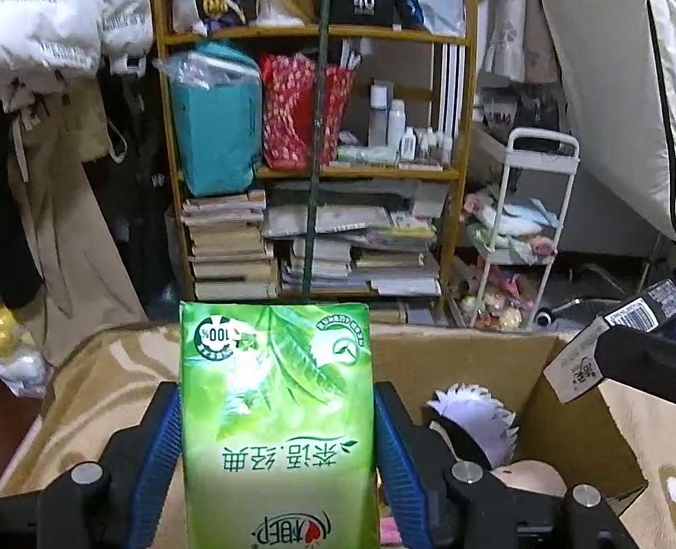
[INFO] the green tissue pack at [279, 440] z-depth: 9.6 centimeters
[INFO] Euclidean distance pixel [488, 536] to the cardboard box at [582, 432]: 23.8 centimeters
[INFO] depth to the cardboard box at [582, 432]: 24.1 centimeters
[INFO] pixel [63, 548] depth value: 4.7 centimeters
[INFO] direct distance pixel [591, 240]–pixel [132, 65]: 157.3 centimeters
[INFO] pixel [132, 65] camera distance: 68.9 centimeters
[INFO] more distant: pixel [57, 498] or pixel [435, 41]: pixel [435, 41]
